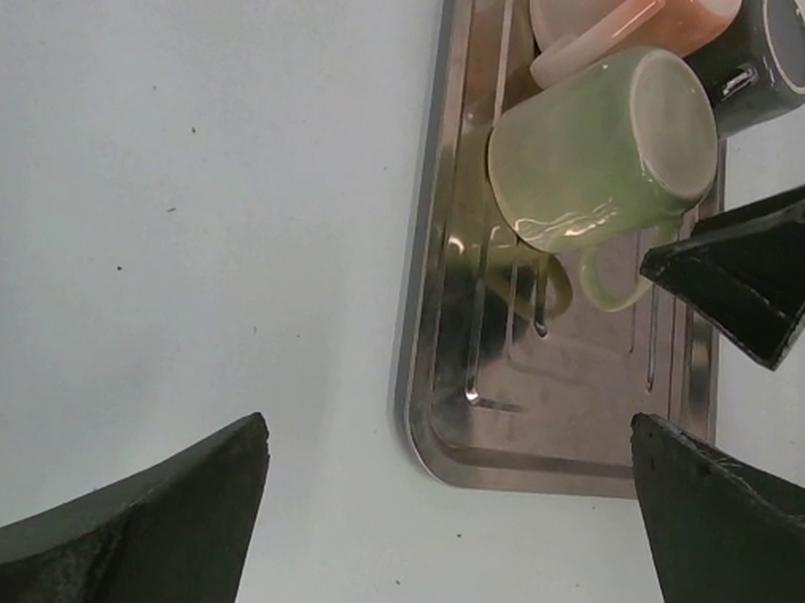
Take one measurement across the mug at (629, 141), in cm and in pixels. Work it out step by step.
True size ≈ 11.5 cm
Edge pixels: (534, 247), (692, 73)
Size in pixels = √((692 − 534)² + (247 − 73)²) = 235 px
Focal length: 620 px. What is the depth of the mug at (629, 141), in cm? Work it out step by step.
Depth = focal length × true size / size in pixels = 620 × 11.5 / 235 = 30.3 cm
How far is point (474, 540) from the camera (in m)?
0.316
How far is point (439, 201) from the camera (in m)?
0.310
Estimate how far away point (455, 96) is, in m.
0.319
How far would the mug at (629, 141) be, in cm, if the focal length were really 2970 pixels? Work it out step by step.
Depth = focal length × true size / size in pixels = 2970 × 11.5 / 235 = 145.3 cm
